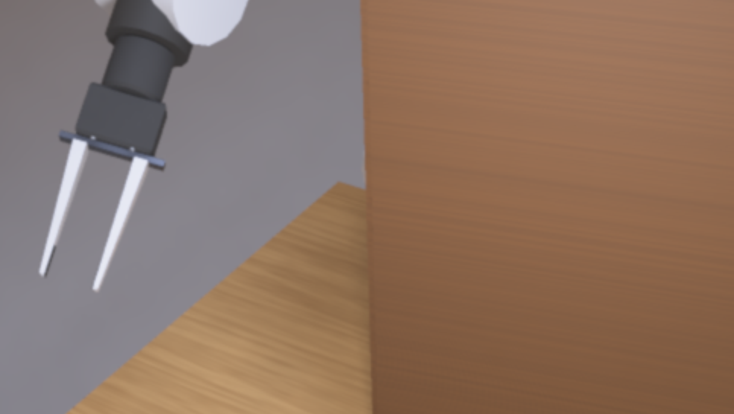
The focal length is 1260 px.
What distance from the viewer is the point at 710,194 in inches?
36.96

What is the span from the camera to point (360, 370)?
1.355m

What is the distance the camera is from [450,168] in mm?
996

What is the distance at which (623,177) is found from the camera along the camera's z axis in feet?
3.128

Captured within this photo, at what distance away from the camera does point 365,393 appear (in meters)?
1.324

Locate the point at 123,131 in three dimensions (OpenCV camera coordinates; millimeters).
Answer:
(-205, -63, 1068)

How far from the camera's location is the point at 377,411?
45.66 inches

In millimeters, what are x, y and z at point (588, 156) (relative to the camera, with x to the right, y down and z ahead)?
(167, -38, 953)

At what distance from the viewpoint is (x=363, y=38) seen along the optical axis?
96.3 centimetres

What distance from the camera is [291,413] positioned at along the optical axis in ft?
4.267

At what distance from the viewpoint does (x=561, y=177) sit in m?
0.970
